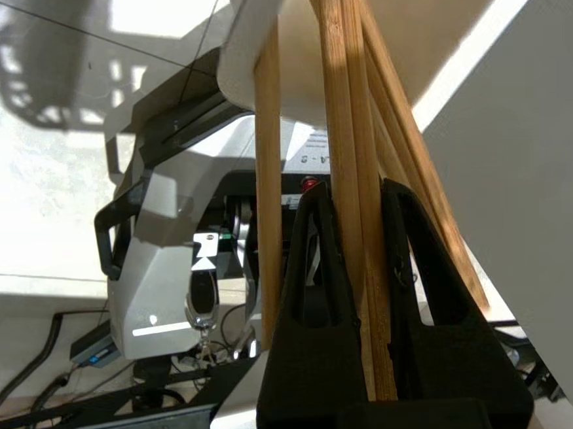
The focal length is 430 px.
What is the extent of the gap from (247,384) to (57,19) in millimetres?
570

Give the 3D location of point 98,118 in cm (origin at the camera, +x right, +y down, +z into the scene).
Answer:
(-31.4, -16.3, 75.8)

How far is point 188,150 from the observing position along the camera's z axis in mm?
556

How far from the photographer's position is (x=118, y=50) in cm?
68.2

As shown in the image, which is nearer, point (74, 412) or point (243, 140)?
point (74, 412)

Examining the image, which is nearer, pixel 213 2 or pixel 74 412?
pixel 74 412

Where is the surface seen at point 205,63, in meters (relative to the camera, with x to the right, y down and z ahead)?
(-0.130, -0.245, 0.714)

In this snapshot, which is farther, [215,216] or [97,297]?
[97,297]

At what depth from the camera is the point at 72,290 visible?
106.4cm

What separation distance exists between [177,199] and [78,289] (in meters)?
0.606

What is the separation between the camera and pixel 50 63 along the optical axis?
0.680 m

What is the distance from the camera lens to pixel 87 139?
78.4 centimetres

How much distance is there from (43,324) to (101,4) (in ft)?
2.737

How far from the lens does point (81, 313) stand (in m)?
1.134

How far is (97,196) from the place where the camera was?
0.875 meters

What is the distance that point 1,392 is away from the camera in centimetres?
132.4

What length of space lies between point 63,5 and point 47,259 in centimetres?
55.8
